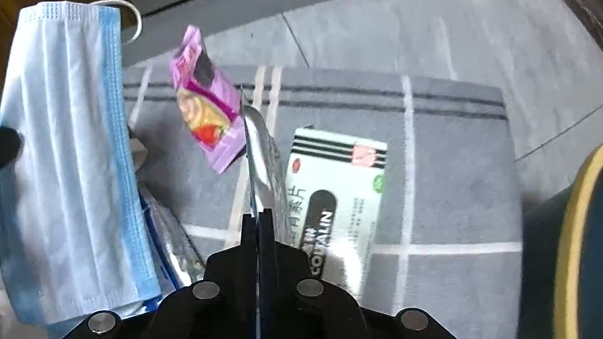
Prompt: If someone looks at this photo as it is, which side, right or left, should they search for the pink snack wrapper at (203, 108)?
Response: left

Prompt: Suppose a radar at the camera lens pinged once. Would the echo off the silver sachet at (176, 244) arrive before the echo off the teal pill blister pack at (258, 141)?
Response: no

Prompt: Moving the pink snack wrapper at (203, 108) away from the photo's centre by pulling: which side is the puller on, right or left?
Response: left

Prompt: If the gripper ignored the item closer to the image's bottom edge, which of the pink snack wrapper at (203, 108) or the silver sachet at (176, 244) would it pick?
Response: the pink snack wrapper

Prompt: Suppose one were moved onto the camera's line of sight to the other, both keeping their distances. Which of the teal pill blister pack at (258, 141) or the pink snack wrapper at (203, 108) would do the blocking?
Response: the teal pill blister pack

